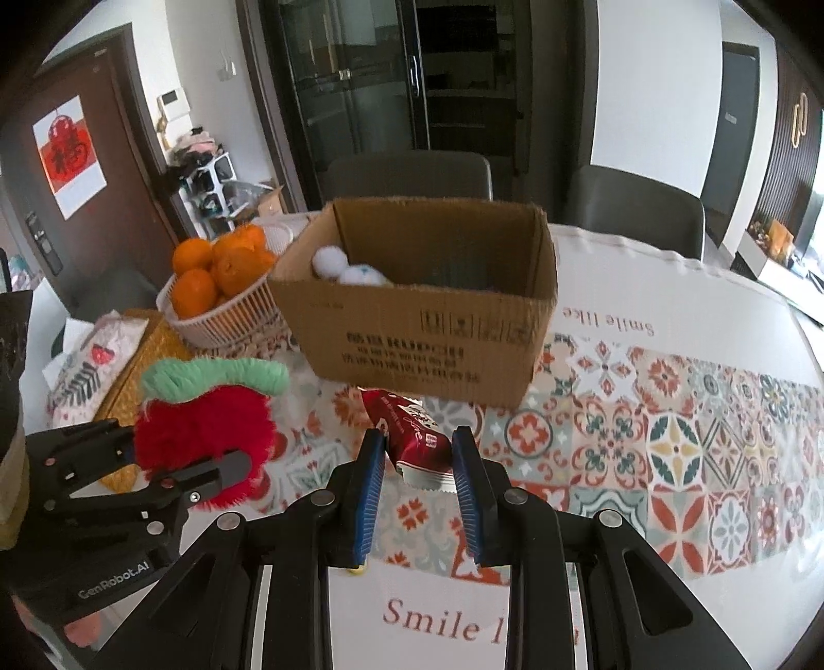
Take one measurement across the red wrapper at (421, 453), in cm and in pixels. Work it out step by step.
Physical size ≈ 4.5 cm
Edge pixels: (391, 392), (439, 490)
Size in pixels = sqrt((439 - 391)^2 + (490 - 392)^2) = 109 px
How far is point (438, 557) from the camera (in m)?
0.229
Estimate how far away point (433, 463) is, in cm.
11.1
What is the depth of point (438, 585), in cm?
21.3
